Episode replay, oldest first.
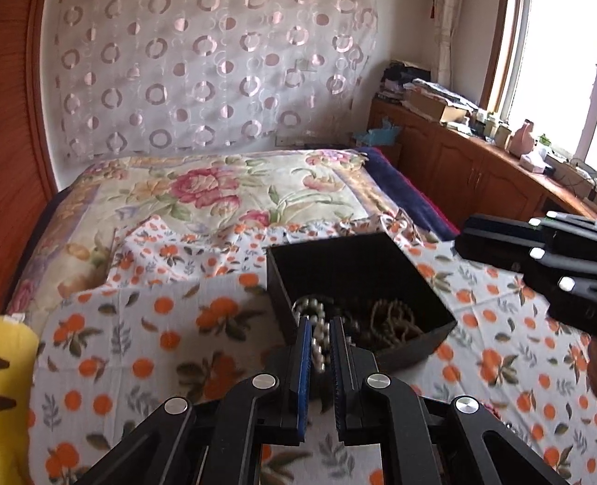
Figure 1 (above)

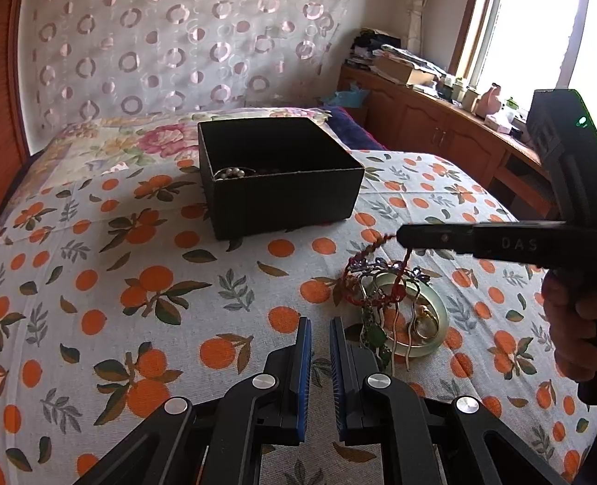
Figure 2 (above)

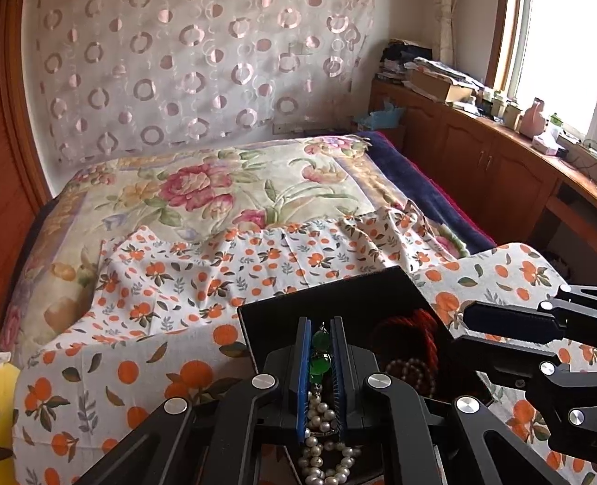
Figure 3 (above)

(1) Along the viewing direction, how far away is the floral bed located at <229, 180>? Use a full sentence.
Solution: From the lens, the floral bed located at <229, 180> is about 96.1cm away.
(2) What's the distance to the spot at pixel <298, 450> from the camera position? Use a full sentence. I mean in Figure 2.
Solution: Relative to the camera, the spot at pixel <298, 450> sits at a depth of 12.1cm.
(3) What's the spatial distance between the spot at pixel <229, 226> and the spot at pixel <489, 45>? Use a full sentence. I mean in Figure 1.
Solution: In the real scene, the spot at pixel <229, 226> and the spot at pixel <489, 45> are separated by 202.4cm, point to point.
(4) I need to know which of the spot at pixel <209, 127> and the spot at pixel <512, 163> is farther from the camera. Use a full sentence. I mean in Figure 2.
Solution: Of the pair the spot at pixel <209, 127> and the spot at pixel <512, 163>, the one farther out is the spot at pixel <512, 163>.
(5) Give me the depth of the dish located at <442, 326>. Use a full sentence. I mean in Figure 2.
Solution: The camera is separated from the dish located at <442, 326> by 18.7cm.
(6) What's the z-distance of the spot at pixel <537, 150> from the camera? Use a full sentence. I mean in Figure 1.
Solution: The spot at pixel <537, 150> appears at a camera distance of 110.5cm.
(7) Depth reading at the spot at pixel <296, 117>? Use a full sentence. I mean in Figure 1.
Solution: Along the camera's viewing axis, the spot at pixel <296, 117> is 195.5cm out.
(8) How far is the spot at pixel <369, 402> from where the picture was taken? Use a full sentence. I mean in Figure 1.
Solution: The camera is separated from the spot at pixel <369, 402> by 7.1cm.
